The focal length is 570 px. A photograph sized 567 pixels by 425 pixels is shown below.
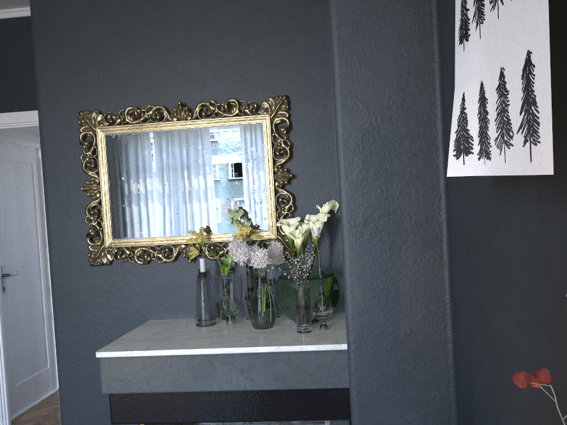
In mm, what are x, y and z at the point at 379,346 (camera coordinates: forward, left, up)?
(1614, -276, -387)

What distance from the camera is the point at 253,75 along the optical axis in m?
2.75

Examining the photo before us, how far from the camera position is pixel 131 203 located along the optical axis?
9.21 ft

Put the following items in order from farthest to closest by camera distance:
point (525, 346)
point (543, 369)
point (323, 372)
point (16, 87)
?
1. point (16, 87)
2. point (323, 372)
3. point (525, 346)
4. point (543, 369)

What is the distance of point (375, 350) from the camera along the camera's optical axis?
1616mm

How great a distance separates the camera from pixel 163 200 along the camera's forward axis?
2.79m

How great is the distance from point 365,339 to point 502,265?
66 cm

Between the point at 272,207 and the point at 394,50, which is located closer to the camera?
the point at 394,50

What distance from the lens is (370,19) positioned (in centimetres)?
160

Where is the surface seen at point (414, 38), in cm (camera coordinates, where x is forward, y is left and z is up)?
(159, -36, 49)

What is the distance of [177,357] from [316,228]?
0.74 m

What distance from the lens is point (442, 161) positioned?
158cm

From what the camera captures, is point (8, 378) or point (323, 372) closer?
point (323, 372)

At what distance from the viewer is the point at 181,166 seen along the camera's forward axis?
2.78m

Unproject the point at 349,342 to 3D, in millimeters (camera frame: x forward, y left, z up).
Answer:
(1623, -191, -375)

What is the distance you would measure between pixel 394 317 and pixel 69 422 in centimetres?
206

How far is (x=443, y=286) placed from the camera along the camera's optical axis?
1590mm

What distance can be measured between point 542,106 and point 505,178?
0.50 m

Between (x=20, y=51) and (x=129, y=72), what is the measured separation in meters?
1.74

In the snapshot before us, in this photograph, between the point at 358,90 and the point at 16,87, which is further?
the point at 16,87

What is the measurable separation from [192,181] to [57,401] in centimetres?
291

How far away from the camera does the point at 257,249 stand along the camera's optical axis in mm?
2424

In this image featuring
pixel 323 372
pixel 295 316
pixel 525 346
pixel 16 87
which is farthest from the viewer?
pixel 16 87
